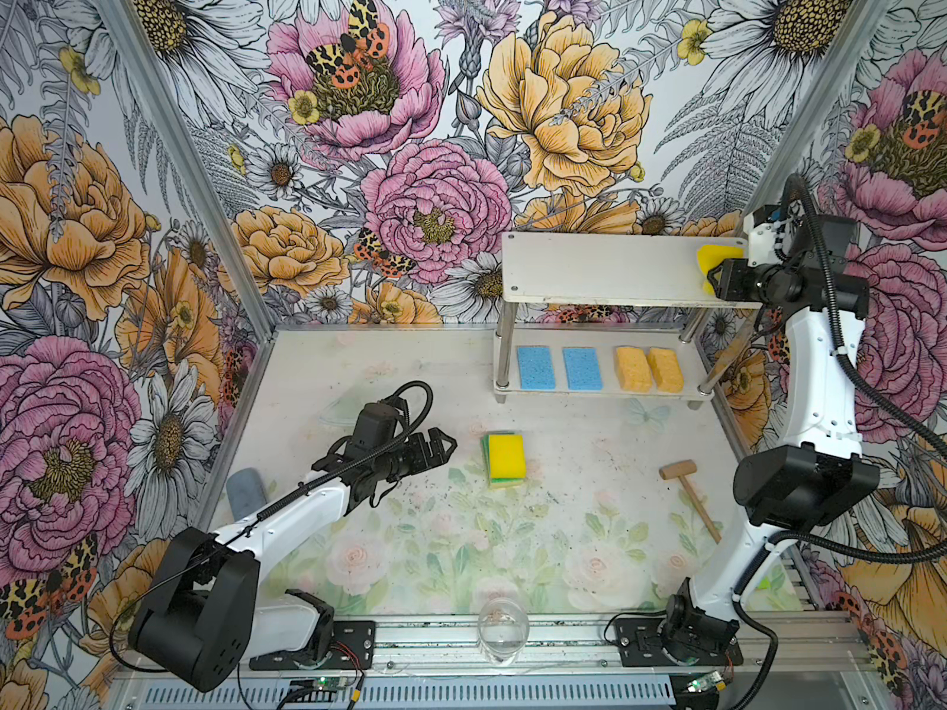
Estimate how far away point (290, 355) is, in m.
1.20
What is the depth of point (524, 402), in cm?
108.5
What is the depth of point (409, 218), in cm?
103.7
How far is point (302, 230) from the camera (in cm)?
106.8
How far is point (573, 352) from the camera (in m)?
1.09
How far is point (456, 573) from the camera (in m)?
0.83
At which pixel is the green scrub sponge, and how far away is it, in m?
(505, 453), 0.918 m
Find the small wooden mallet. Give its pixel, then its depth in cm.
(679, 468), 94.6 cm
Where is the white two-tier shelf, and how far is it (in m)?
(588, 317), 1.286 m
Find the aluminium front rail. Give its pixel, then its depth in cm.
(551, 642), 76.5 cm
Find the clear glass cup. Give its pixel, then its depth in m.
(503, 622), 0.783 m
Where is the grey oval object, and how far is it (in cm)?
(245, 493), 89.2 cm
